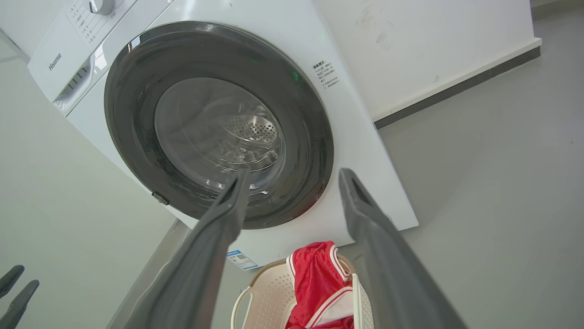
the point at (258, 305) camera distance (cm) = 58.7
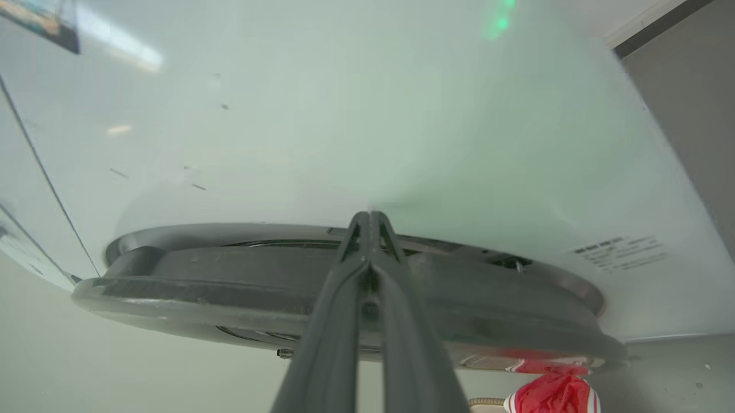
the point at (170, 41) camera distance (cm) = 7.5
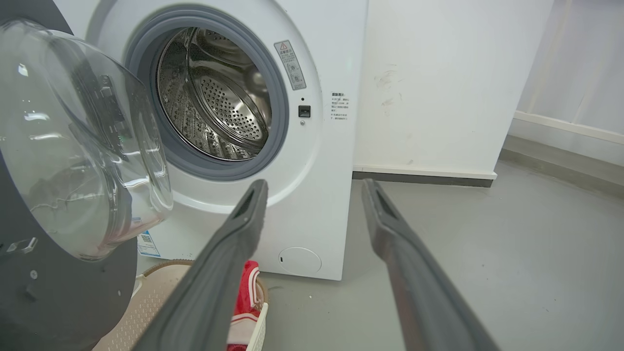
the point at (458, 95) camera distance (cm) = 93.2
